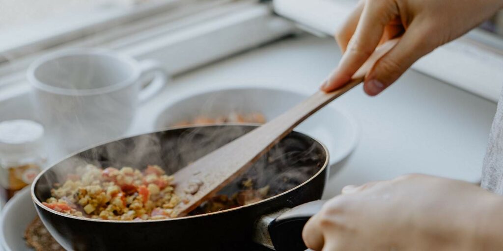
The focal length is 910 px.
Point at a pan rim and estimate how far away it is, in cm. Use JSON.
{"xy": [184, 217], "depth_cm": 66.0}
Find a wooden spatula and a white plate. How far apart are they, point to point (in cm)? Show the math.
Wooden spatula: pixel (254, 144), depth ≈ 75.4 cm
White plate: pixel (271, 107), depth ≈ 94.3 cm
Gap in the image plane ≈ 3.9 cm
Depth gap = 94.3 − 75.4 = 18.9 cm
Straight-line distance = √(gap in the image plane² + depth gap²) = √(3.9² + 18.9²) = 19.3 cm
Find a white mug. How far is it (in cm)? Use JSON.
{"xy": [90, 94], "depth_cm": 82.6}
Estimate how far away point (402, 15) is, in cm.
76.4
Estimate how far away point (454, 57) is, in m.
0.932
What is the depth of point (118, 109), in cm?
85.0
